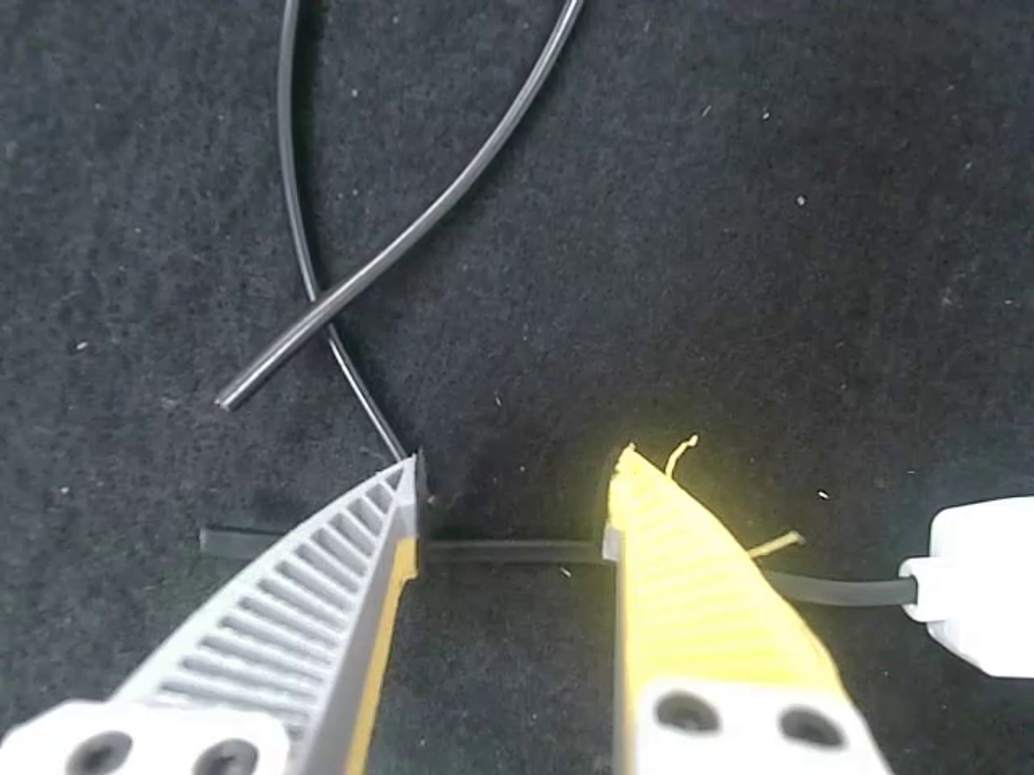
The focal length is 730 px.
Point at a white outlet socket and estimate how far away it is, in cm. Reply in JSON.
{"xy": [986, 590], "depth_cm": 13.7}
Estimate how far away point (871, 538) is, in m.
0.15
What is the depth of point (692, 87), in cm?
14.1
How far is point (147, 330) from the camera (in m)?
0.14
